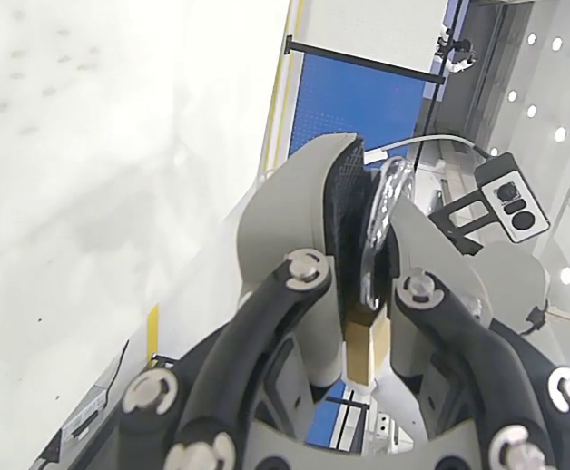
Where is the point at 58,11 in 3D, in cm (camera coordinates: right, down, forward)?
(-11.2, -11.0, 22.0)

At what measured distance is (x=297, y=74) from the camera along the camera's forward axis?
3.277 meters

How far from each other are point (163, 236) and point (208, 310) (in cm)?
292.7

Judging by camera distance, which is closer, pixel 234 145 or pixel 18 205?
pixel 18 205

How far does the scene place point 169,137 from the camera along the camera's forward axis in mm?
389

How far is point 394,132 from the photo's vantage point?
3.210 m

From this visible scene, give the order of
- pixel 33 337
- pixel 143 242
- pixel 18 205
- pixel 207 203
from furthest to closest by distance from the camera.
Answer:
pixel 207 203
pixel 143 242
pixel 33 337
pixel 18 205

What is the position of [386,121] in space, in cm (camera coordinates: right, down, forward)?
(76.4, -86.9, 319.6)

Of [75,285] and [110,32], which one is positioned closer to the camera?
[110,32]

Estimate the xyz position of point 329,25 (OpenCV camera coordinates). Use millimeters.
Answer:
(308, -1530, 3021)

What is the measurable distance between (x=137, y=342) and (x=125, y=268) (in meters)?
2.032

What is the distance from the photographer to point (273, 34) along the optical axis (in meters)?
0.582

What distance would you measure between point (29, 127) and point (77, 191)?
67 millimetres

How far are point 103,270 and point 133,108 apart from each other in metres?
0.129

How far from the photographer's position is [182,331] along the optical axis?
2.907 m

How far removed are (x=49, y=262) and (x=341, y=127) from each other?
10.516 ft

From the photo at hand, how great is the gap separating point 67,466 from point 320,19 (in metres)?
2.902

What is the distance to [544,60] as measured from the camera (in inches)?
363.75

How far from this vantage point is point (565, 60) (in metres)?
8.573

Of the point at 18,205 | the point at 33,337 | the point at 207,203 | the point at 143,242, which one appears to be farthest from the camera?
the point at 207,203

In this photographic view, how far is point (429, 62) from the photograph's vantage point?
2.909 m

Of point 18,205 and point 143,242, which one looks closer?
point 18,205

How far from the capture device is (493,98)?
403.02 inches
